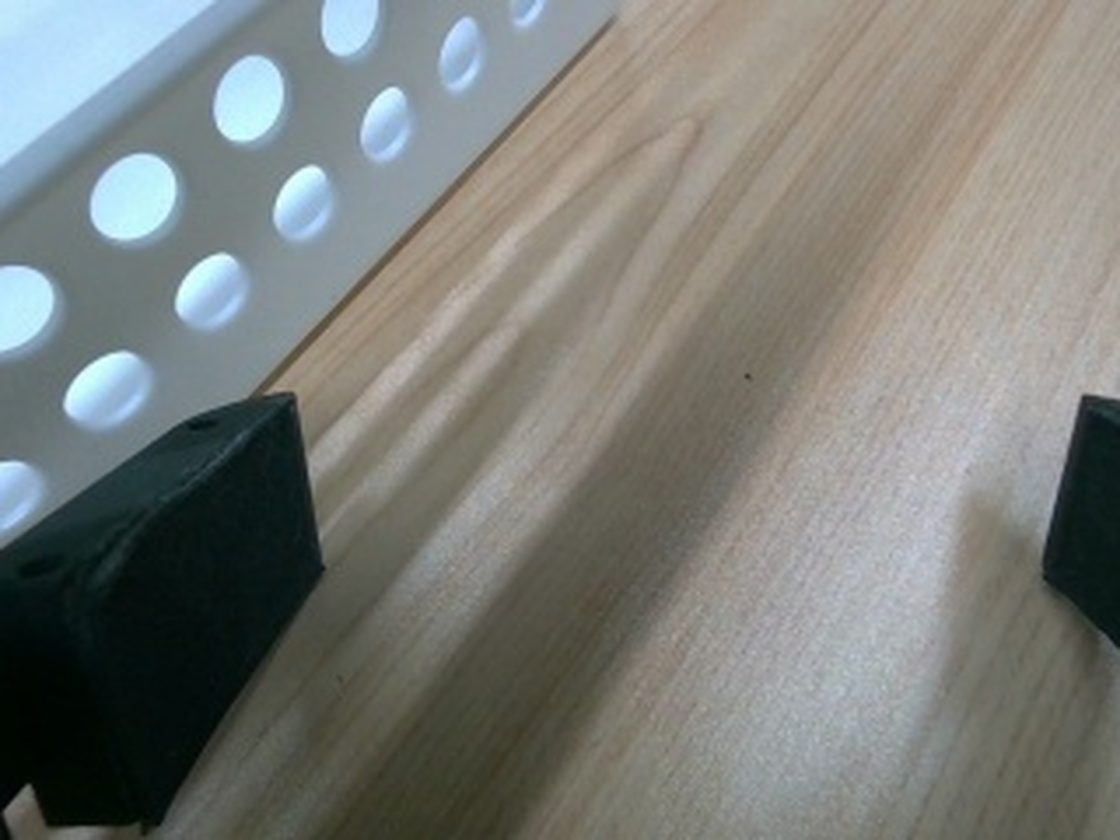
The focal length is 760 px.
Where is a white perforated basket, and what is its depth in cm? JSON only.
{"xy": [99, 302], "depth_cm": 8.6}
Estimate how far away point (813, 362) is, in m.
0.11
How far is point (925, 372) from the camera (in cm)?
10.8
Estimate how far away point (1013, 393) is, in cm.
10.7
